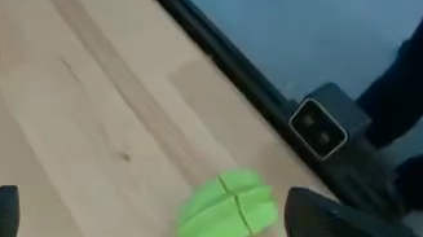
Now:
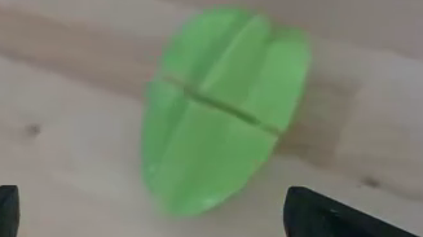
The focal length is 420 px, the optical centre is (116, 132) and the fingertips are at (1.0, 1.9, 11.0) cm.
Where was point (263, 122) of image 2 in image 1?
[247, 224]
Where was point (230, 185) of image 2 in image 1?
out of view
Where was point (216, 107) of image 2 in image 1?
[237, 206]
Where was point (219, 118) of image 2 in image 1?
[234, 211]
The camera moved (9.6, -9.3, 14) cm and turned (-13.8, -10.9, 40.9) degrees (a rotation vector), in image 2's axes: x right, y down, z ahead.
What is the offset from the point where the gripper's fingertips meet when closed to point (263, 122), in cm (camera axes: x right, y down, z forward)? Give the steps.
In image 1: (247, 224)
Lens distortion: small
Without the rotation = (247, 224) rotated by (13.8, 10.9, -40.9) degrees = (332, -14)
Shift in y = -14 - 122 = -136 px
Pixels from centre = -14 - 132 = -146 px
Depth = (focal length * move down - pixels from centre * move ahead) / shift = (420 * (-9.3) - (-146) * 14) / (-136) = (-3906 - (-2044)) / (-136) = -1862 / (-136) = 13.7 cm
Right of the camera = (x - centre x) * depth / focal length = (263 - 116) * 13.7 / 420 = 4.8 cm
Down from the camera = (y - centre y) * depth / focal length = (122 - 132) * 13.7 / 420 = -0.3 cm
From the fingertips = (right, down, depth) - fingertips = (4.8, -0.3, 13.7) - (1.0, 1.9, 11.0) = (3.8, -2.2, 2.7) cm
Would closing now pinch that exact spot? no
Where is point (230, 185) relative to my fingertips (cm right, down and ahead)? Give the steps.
In image 1: out of view, so can't triangulate
Depth by eye ≈ 14.3 cm
Right of the camera = (x - centre x) * depth / focal length = (230 - 116) * 14.3 / 420 = 3.9 cm
Down from the camera = (y - centre y) * depth / focal length = (185 - 132) * 14.3 / 420 = 1.8 cm
From the fingertips = (right, down, depth) - fingertips = (3.9, 1.8, 14.3) - (1.0, 1.9, 11.0) = (2.9, -0.1, 3.3) cm
Would closing now pinch that exact spot? no
